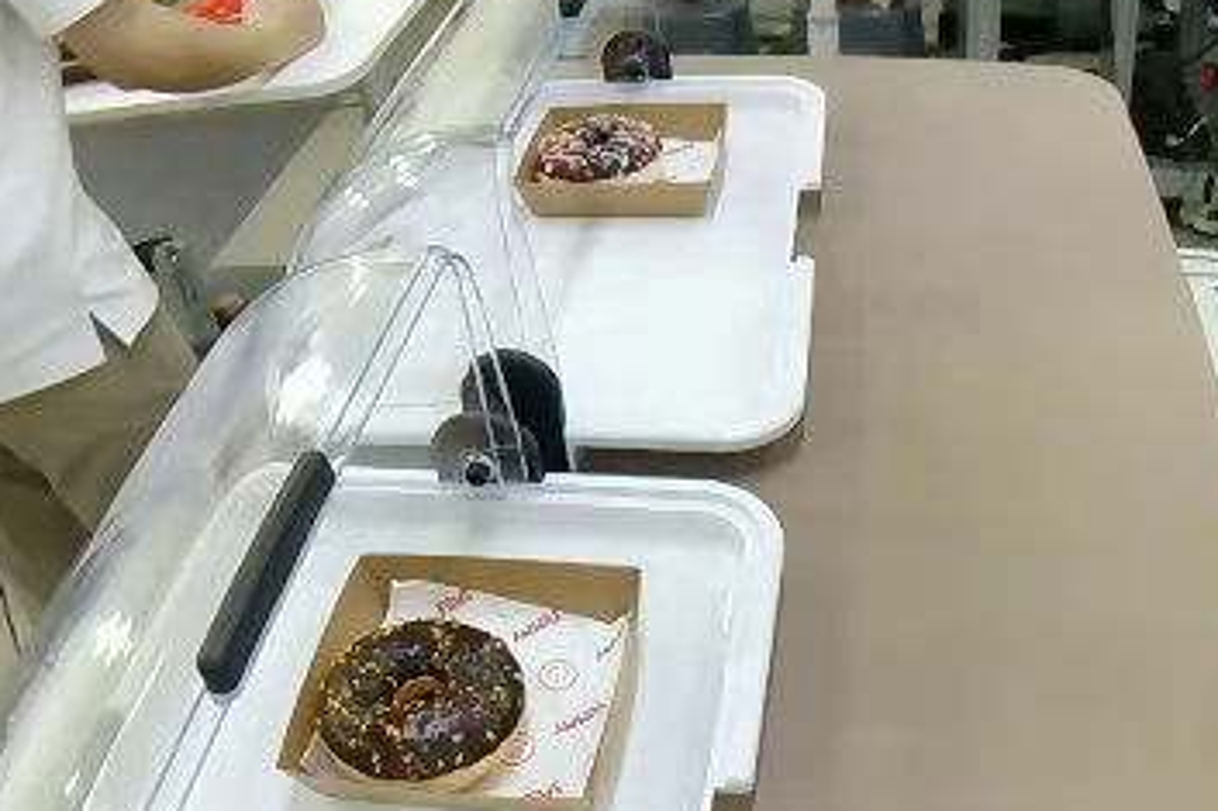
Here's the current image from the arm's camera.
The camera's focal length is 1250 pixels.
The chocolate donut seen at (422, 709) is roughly 9 cm across.
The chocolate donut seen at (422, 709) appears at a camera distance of 54 cm.
